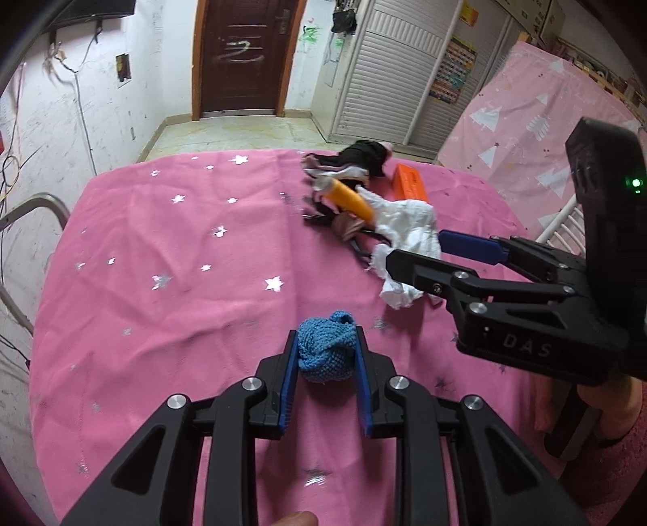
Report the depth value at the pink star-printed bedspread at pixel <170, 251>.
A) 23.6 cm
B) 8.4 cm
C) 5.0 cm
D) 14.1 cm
D)
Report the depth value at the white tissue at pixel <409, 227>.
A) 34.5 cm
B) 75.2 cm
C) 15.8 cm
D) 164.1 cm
C)
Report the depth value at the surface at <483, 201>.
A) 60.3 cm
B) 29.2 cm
B)
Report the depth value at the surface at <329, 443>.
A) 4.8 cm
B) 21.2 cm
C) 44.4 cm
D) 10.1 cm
D)
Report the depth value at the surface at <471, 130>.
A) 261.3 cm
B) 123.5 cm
B)
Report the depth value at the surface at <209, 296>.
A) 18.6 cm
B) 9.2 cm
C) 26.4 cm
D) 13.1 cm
D)
